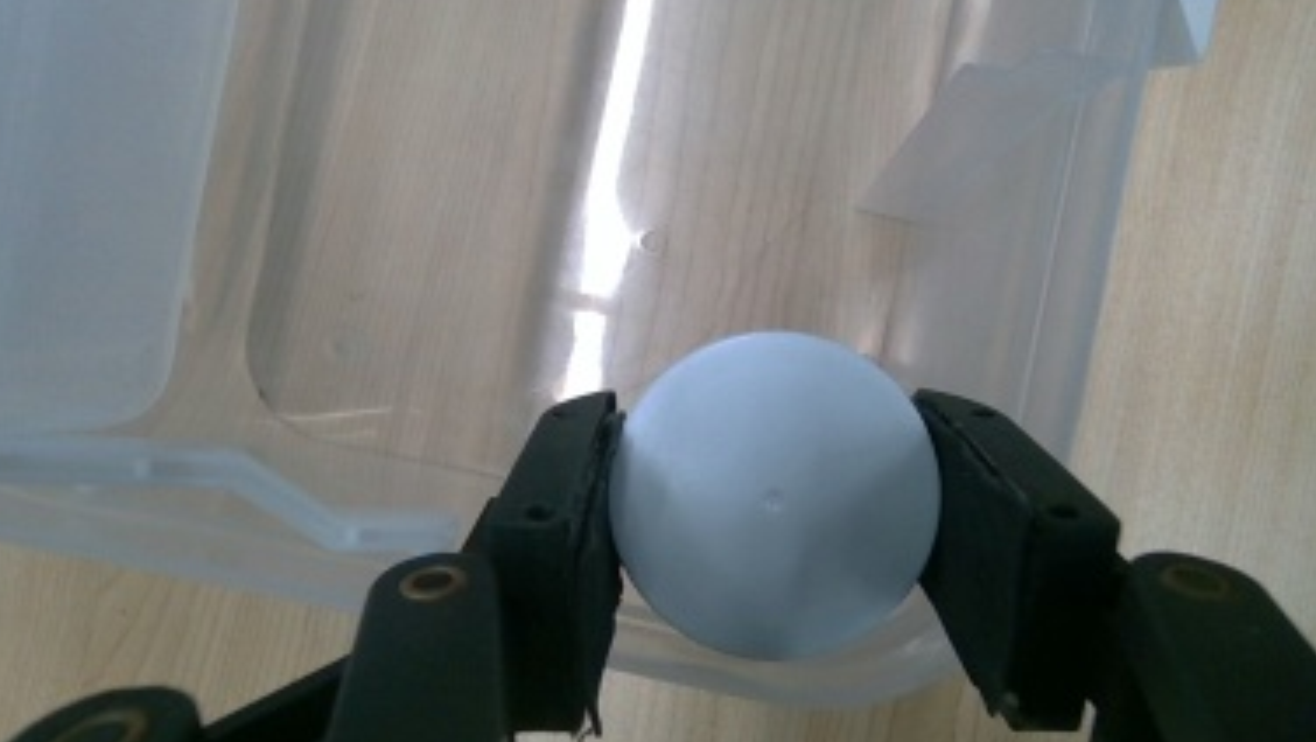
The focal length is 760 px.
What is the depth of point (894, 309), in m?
0.206
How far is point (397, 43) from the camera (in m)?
0.207
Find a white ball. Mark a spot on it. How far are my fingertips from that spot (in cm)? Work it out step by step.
Where the fingertips would meet: at (751, 460), depth ≈ 11.4 cm
White ball: at (775, 467), depth ≈ 8.5 cm
Ahead = object depth − fingertip depth = 8.5 − 11.4 = -2.9 cm
Right of the fingertips ≈ 0.0 cm
Down from the fingertips ≈ -0.1 cm
Straight-line distance = √(ahead² + right² + down²) = √((-2.9)² + 0.0² + (-0.1)²) = 2.9 cm
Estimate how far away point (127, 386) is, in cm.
21.1
